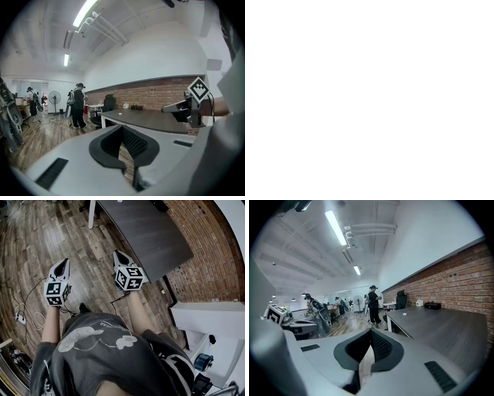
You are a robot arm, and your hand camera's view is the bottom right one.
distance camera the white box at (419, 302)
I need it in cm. I'd estimate 97.7cm.
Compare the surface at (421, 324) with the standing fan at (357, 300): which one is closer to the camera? It's the surface at (421, 324).
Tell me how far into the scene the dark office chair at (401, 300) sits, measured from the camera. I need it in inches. Approximately 59.2in.
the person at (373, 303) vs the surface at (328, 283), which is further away It's the surface at (328, 283).
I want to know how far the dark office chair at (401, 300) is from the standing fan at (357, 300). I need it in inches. Around 135.4in.
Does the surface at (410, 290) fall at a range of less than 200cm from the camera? yes
